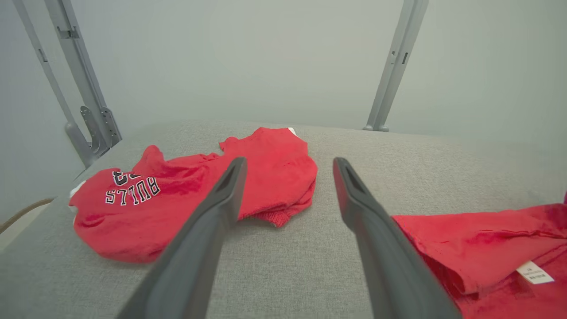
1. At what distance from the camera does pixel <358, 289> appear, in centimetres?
21.1 cm
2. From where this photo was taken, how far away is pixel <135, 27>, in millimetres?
644 mm
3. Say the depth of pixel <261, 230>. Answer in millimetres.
255 mm
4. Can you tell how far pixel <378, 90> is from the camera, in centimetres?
74.9 cm
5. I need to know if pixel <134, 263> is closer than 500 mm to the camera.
Yes
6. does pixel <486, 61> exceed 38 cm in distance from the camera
Yes
